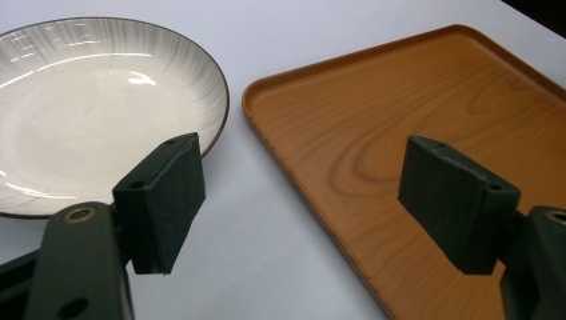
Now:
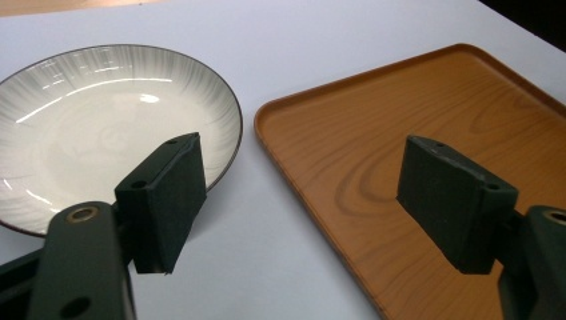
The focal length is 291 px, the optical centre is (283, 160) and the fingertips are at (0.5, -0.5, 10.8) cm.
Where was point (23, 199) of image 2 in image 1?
out of view
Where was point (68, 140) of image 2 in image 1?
[42, 118]
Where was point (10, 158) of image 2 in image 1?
out of view
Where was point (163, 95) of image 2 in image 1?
[146, 71]
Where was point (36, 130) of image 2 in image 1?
[6, 106]
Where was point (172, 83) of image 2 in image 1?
[156, 58]
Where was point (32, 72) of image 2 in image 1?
[0, 44]
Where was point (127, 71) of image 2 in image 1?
[106, 45]
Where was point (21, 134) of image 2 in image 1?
out of view
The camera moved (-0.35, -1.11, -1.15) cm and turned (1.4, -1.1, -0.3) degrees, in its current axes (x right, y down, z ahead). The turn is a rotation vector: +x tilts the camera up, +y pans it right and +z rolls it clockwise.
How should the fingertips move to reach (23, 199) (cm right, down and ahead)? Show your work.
Match in image 1: out of view, so can't triangulate
Estimated depth ~ 18.8 cm
Right of the camera ~ -17.0 cm
Down from the camera ~ 2.6 cm
Offset = (right, down, depth) - fingertips = (-17.0, 2.6, 18.8) - (0.5, -0.5, 10.8) = (-17.5, 3.1, 8.0) cm
Between the fingers? no
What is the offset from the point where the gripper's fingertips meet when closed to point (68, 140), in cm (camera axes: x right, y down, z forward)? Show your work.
Match in image 1: (42, 118)
Lens distortion: small
Corrected for the turn = (42, 118) rotated by (-1.4, 1.1, 0.3) degrees = (52, 125)
Shift in x = 52 - 68 = -16 px
Pixels from centre = 52 - 283 = -231 px
Depth = (focal length * move right - pixels from centre * move ahead) / shift = (291 * (-0.35) - (-231) * (-1.15)) / (-16) = (-101.85 - 265.65) / (-16) = -367.5 / (-16) = 23.0 cm
Right of the camera ~ -17.2 cm
Down from the camera ~ -1.6 cm
Offset = (right, down, depth) - fingertips = (-17.2, -1.6, 23.0) - (0.5, -0.5, 10.8) = (-17.7, -1.1, 12.2) cm
Between the fingers? no
